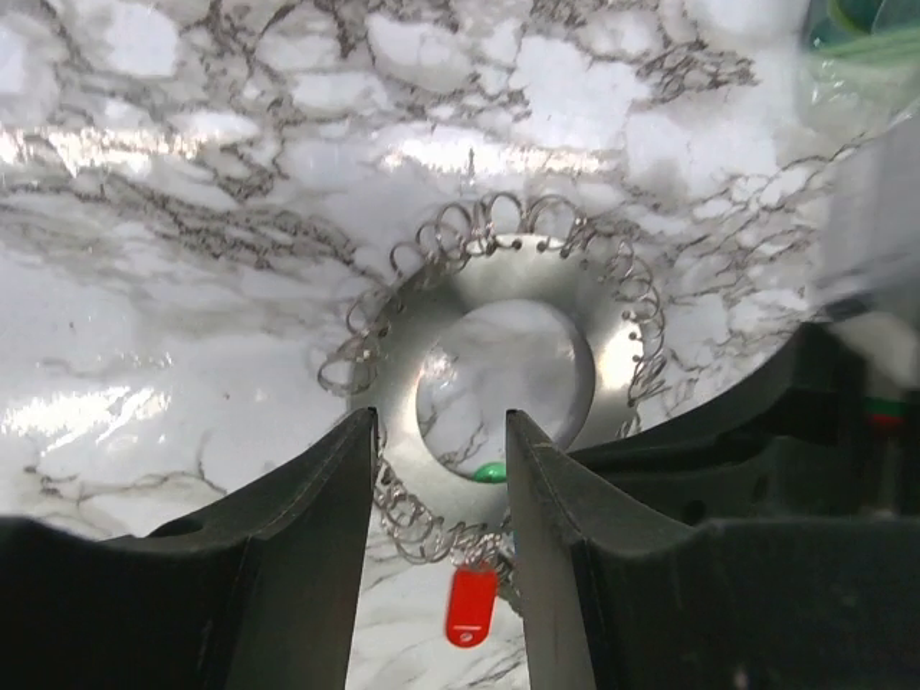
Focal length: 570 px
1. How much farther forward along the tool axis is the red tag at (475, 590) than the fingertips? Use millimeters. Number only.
6
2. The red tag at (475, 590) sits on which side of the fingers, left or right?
right
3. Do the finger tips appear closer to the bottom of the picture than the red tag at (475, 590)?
no
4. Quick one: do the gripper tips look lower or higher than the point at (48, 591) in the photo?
higher
